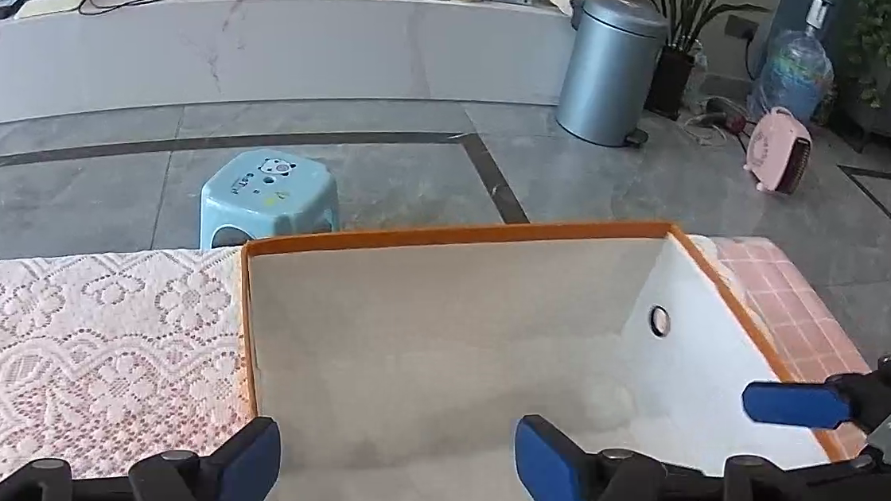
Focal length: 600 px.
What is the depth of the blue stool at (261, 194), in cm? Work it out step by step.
True size ≈ 24.6 cm
Edges: (199, 204), (336, 184)
Size in the image = sqrt((336 - 199)^2 + (204 - 184)^2) = 138 px
Depth = focal length * true size / size in the image = 600 * 24.6 / 138 = 107.0 cm
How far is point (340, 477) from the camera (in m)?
0.35
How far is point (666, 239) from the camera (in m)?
0.40
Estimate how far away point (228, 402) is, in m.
0.38
